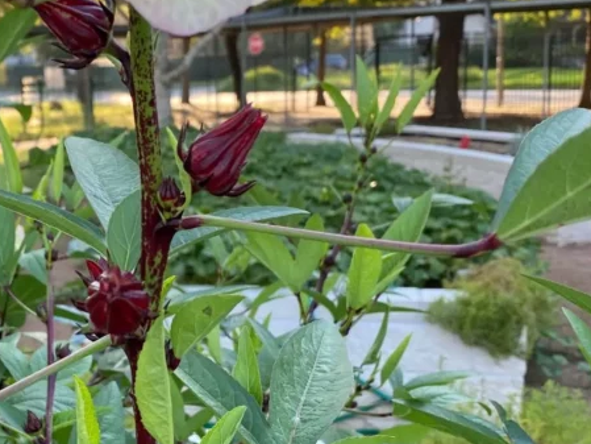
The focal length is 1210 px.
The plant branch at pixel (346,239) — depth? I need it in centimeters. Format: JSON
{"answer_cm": 42.6}
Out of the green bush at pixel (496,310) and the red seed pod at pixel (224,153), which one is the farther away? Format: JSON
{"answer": "green bush"}
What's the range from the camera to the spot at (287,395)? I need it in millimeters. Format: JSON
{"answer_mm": 498}
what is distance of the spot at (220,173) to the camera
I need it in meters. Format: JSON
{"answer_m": 0.444}
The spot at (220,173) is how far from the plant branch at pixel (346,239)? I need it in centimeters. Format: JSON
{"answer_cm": 5.3}
